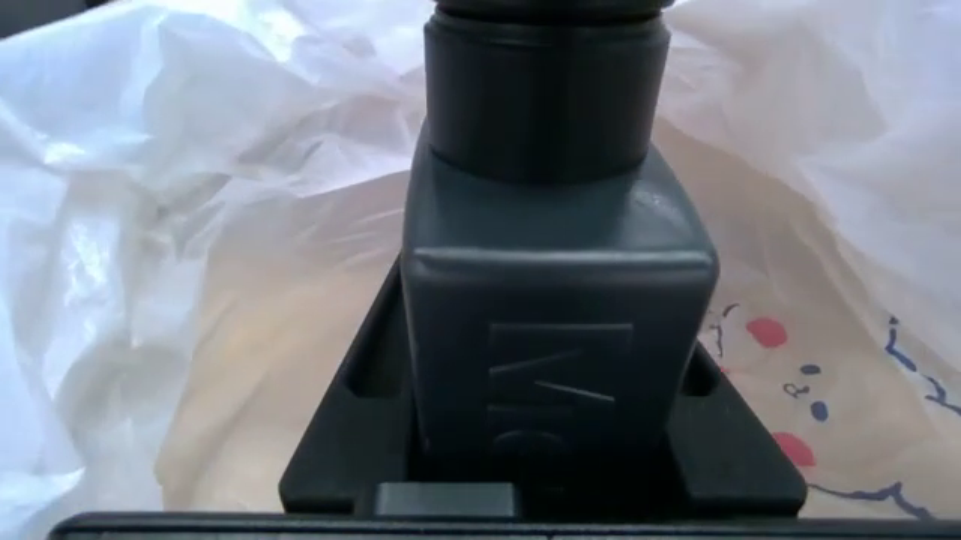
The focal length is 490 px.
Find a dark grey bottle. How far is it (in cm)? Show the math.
Location: (559, 257)
Edge pixels: (404, 237), (707, 237)
Size in the image = 707 − 404 = 303 px
Actual size ≈ 3.6 cm
Depth = focal length × actual size ÷ size in the image = 490 × 3.6 ÷ 303 = 5.8 cm
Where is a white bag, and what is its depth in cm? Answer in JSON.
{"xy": [207, 119], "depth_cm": 12.2}
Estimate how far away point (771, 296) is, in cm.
21.5
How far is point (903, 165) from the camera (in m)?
0.125
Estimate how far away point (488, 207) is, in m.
0.061
